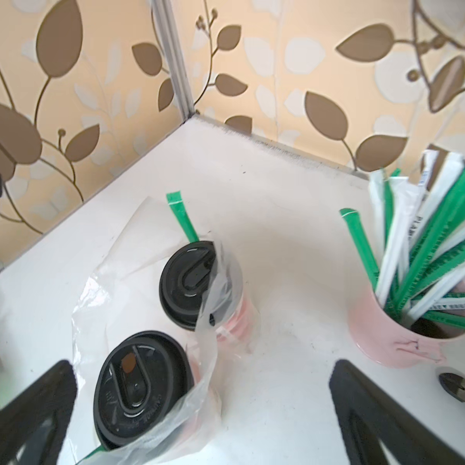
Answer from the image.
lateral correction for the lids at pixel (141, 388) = left
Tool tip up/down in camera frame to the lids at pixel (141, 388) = down
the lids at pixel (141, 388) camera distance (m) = 0.214
